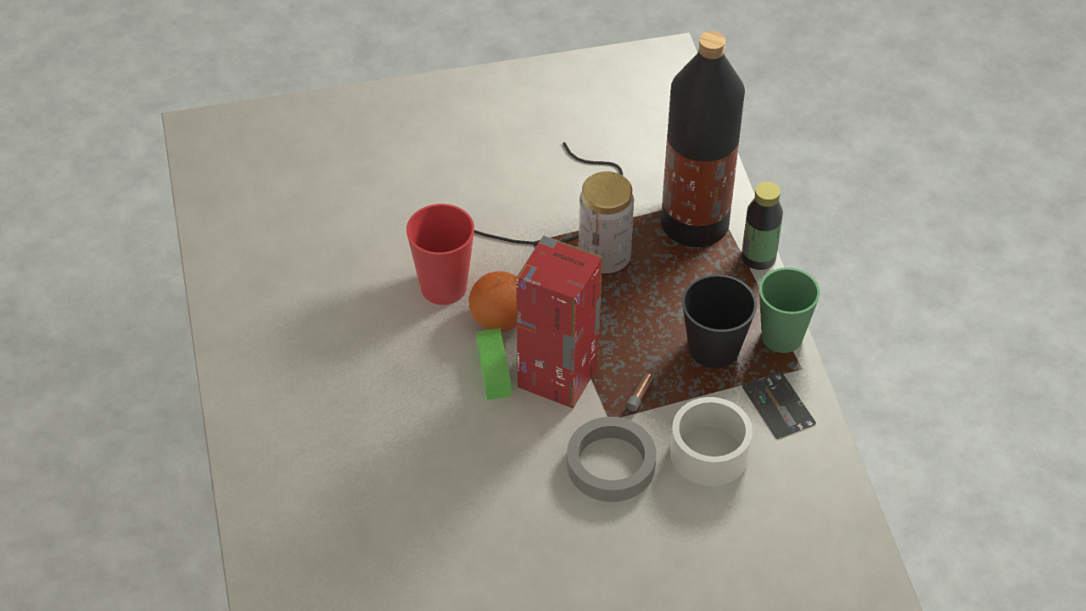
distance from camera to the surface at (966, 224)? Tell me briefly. It's about 11.1 ft away.
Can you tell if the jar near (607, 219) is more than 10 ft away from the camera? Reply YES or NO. NO.
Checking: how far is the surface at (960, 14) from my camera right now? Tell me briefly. Approximately 12.3 ft.
